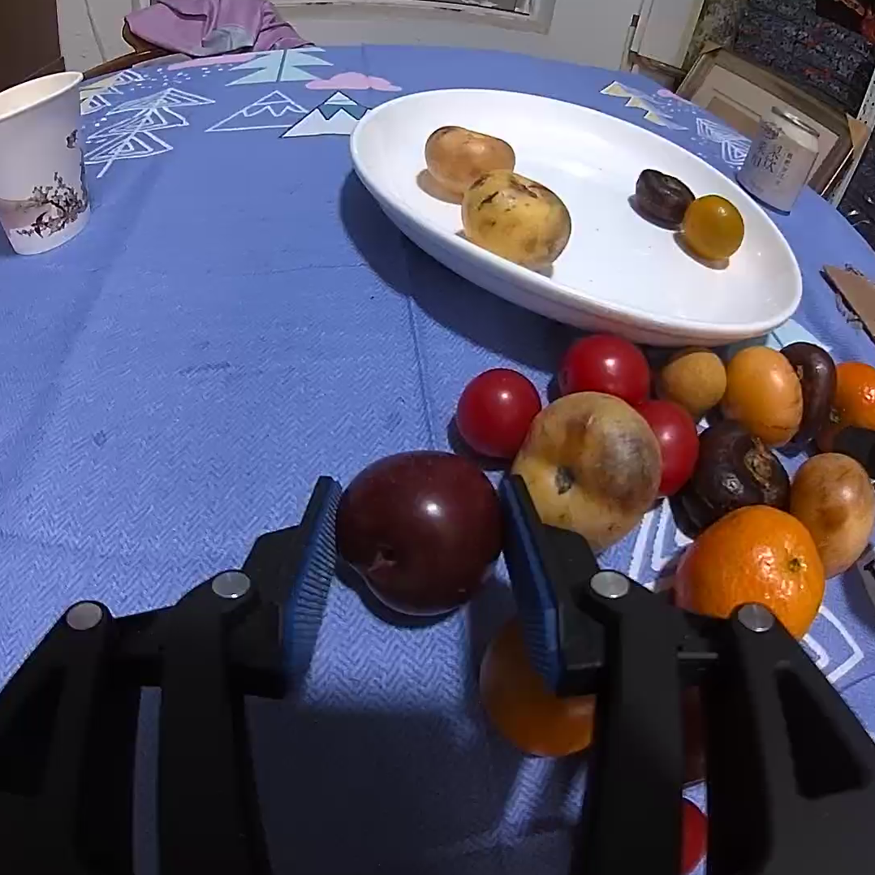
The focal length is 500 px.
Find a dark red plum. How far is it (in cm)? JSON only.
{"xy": [419, 536], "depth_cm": 10.2}
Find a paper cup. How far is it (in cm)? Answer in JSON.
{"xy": [29, 167], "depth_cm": 17.1}
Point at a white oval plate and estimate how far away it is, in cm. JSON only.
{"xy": [589, 263], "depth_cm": 22.7}
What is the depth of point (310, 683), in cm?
10.3
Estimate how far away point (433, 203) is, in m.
0.246
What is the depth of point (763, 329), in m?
0.165
